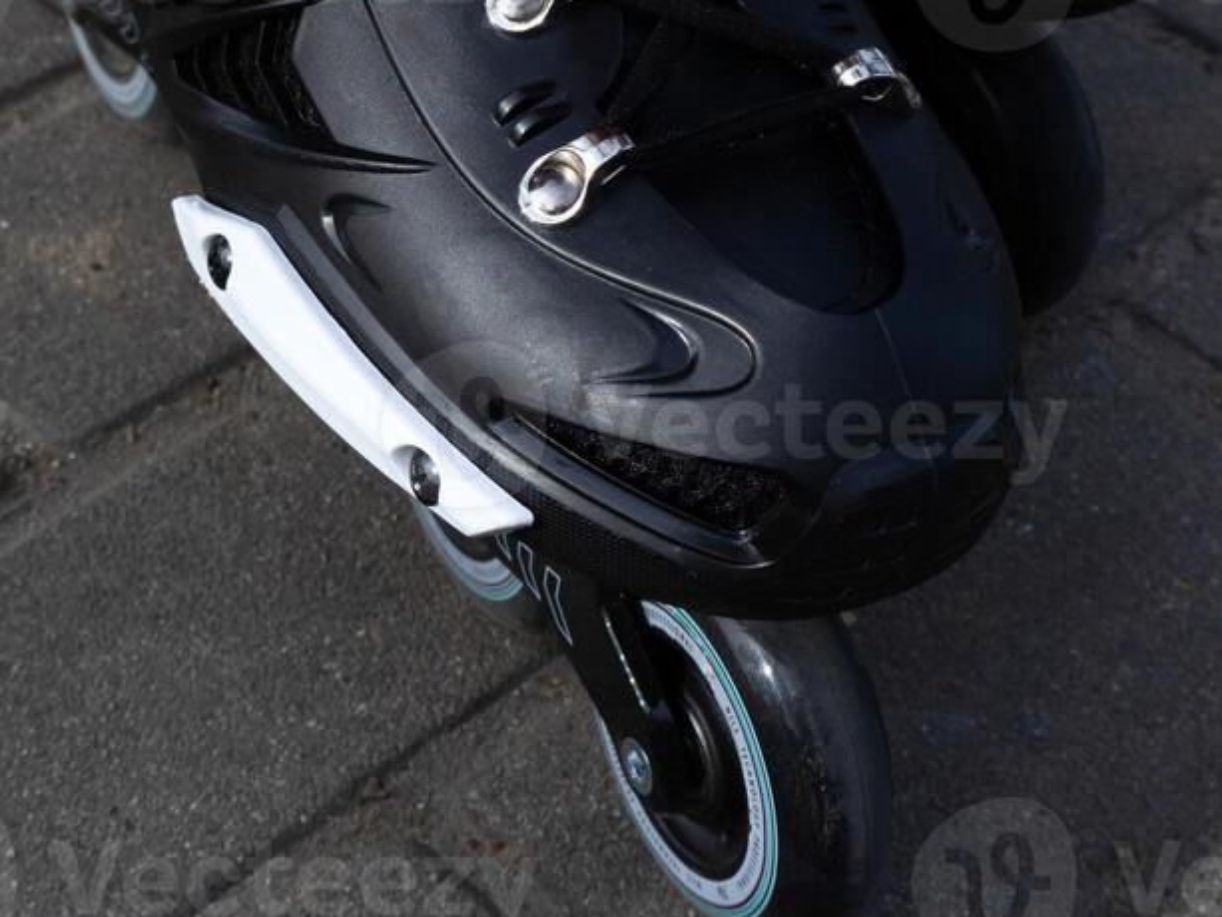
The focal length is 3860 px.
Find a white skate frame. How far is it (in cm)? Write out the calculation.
Position in the image: (333, 367)
Opposite edges: (176, 198), (495, 533)
Apparent size = √((495 - 176)² + (533 - 198)²) = 463 px
Real size ≈ 10.2 cm
Distance = focal length × real size / apparent size = 3860 × 10.2 / 463 = 85.0 cm
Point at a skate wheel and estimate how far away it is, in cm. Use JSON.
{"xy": [768, 772], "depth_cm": 83.6}
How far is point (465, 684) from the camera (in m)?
0.913
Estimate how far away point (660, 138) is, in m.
0.824
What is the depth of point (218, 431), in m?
0.975
